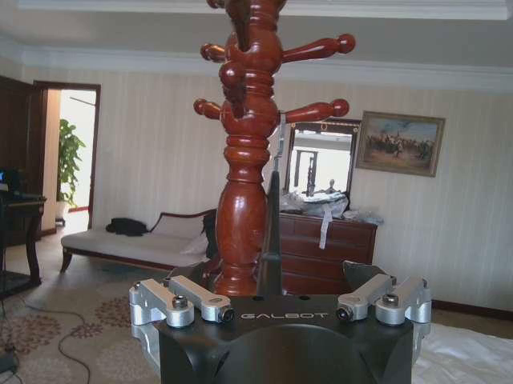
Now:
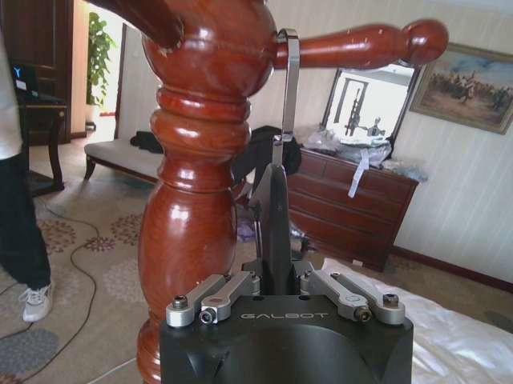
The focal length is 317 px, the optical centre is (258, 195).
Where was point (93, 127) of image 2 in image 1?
[62, 223]
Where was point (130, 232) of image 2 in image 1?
[116, 315]
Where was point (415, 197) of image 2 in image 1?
[377, 239]
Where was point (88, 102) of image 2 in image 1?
[58, 199]
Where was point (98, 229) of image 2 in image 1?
[83, 316]
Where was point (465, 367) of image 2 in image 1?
[444, 360]
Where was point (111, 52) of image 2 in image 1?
[81, 151]
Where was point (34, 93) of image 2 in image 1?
[16, 192]
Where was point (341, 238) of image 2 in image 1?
[321, 290]
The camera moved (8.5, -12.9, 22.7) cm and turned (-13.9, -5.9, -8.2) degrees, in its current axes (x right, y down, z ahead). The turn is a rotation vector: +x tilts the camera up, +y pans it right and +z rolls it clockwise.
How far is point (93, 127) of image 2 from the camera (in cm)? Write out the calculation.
In image 1: (62, 223)
Lens distortion: small
Corrected for the turn = (62, 223) rotated by (13.9, 5.9, 8.2) degrees = (105, 121)
Parallax in x = 105 - 93 = 12 px
Pixels from centre = 105 - 258 = -153 px
Depth = (focal length × move right - pixels from centre × move ahead) / parallax = (317 × 8.5 - (-153) × 22.7) / 12 = (2694.5 - (-3473.1)) / 12 = 6167.6 / 12 = 514.0 cm
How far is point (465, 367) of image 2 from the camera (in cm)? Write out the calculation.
In image 1: (444, 360)
Lens distortion: small
Corrected for the turn = (444, 360) rotated by (13.9, 5.9, 8.2) degrees = (449, 304)
Parallax in y = 304 - 367 = -63 px
Pixels from centre = 304 - 195 = 109 px
Depth = (focal length × move down - pixels from centre × move ahead) / parallax = (317 × (-12.9) - 109 × 22.7) / (-63) = (-4089.3 - 2474.3) / (-63) = -6563.6 / (-63) = 104.2 cm
